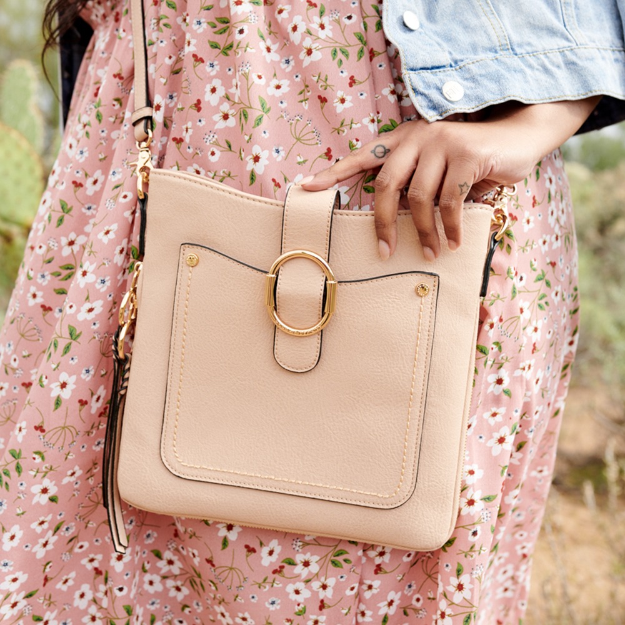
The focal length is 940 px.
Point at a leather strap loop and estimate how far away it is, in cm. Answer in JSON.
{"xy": [304, 276], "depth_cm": 63.6}
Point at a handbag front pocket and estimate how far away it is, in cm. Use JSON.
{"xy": [297, 409], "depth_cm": 64.6}
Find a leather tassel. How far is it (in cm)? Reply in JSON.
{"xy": [114, 449], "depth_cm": 68.4}
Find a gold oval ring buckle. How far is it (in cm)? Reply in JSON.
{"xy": [329, 293], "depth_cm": 63.5}
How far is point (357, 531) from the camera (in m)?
0.65
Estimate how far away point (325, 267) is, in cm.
63.4
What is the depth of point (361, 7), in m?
0.68
